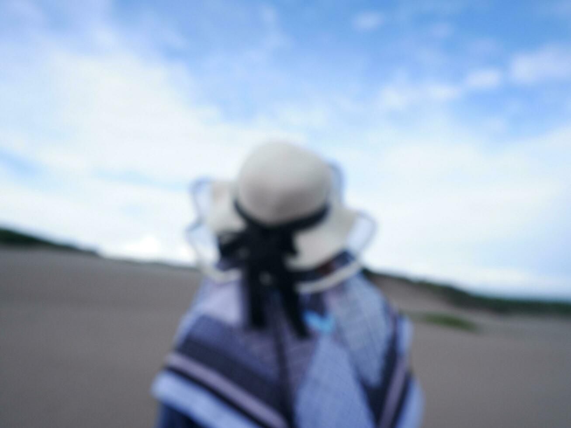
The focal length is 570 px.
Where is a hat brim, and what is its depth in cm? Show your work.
Pixel: (305, 241)
Opposite edges: (195, 223), (368, 241)
Span in pixels = √((368 − 195)² + (241 − 223)²) = 174 px
True span ≈ 39.1 cm
Distance = focal length × true span ÷ span in pixels = 570 × 39.1 ÷ 174 = 128.1 cm
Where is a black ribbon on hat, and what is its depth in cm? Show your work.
Pixel: (267, 263)
Opposite edges: (235, 200), (300, 336)
Span in pixels = √((300 − 235)² + (336 − 200)²) = 151 px
True span ≈ 30.7 cm
Distance = focal length × true span ÷ span in pixels = 570 × 30.7 ÷ 151 = 115.9 cm
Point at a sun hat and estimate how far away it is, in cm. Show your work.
Pixel: (280, 229)
Opposite edges: (249, 156), (307, 334)
Span in pixels = √((307 − 249)² + (334 − 156)²) = 187 px
True span ≈ 39.7 cm
Distance = focal length × true span ÷ span in pixels = 570 × 39.7 ÷ 187 = 121.0 cm
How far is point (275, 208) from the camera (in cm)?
119.2
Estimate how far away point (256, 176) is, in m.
1.195
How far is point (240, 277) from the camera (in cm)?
117.4
